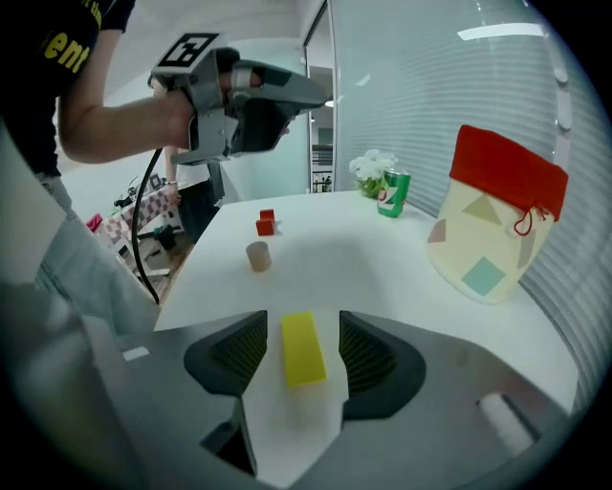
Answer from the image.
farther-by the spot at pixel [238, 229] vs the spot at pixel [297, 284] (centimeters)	13
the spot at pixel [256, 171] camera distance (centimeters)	170
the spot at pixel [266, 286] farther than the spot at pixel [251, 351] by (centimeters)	10
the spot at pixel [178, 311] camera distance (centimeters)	14
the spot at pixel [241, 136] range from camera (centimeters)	14
